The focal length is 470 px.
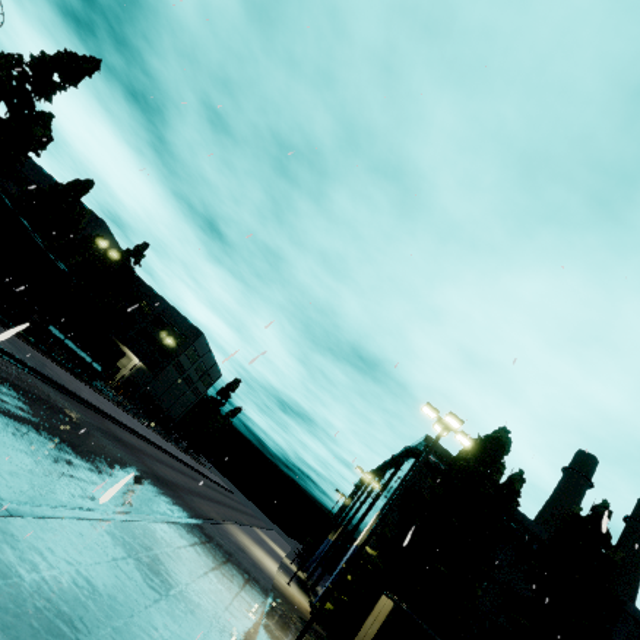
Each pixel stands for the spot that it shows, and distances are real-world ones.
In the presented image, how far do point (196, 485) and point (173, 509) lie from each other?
25248 millimetres

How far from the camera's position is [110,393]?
5510cm

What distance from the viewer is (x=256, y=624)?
53.6ft

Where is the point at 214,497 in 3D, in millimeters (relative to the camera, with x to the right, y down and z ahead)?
(-11322, 19362, 54365)

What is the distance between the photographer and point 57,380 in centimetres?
2987

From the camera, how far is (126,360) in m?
70.0

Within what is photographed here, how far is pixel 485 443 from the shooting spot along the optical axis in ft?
97.3

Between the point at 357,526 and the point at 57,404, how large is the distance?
109ft

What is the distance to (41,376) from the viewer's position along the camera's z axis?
2728 centimetres

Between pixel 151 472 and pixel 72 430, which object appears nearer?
pixel 72 430

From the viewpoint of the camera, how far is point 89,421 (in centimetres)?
2836

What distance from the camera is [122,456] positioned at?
26686 millimetres

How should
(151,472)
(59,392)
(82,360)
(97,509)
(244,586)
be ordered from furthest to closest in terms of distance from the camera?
(82,360) > (151,472) > (59,392) > (244,586) > (97,509)

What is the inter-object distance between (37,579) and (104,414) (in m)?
31.0

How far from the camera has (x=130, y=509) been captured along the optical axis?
1774 centimetres

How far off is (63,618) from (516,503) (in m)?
24.8

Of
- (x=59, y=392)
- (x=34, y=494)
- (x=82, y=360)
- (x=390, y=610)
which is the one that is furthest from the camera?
(x=82, y=360)

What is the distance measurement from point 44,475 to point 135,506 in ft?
20.4

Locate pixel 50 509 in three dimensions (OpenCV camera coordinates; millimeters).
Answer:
(-5405, 3797, 10356)

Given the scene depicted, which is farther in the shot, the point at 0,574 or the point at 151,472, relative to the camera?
the point at 151,472

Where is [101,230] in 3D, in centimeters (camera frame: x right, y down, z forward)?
(-3088, -1318, 6961)

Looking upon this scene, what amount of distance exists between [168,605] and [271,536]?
6690cm

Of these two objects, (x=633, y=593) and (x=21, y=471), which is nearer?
(x=21, y=471)
